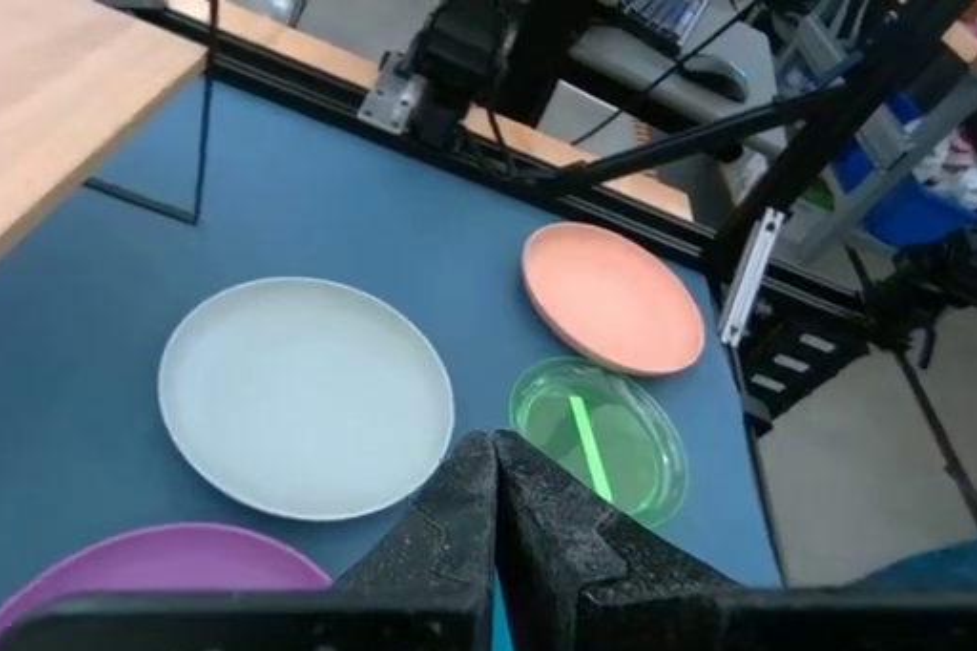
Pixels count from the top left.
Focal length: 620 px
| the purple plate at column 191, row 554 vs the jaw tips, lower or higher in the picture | lower |
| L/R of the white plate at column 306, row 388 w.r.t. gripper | left |
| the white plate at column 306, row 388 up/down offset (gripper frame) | down 4.5 inches |
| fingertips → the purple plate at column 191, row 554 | 10.7 inches |
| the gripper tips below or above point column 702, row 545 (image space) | above |
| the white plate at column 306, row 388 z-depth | 16.7 inches |
